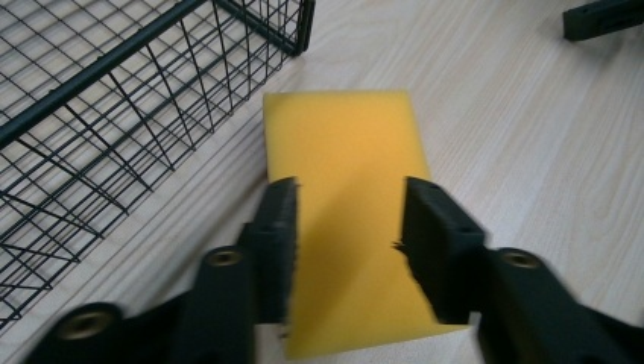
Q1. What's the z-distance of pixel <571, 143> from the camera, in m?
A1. 0.201 metres.

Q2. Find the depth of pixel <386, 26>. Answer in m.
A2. 0.212 metres.

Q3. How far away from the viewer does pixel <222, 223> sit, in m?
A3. 0.153 metres.

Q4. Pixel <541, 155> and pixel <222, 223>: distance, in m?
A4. 0.185 metres.

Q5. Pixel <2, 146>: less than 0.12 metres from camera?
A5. Yes.

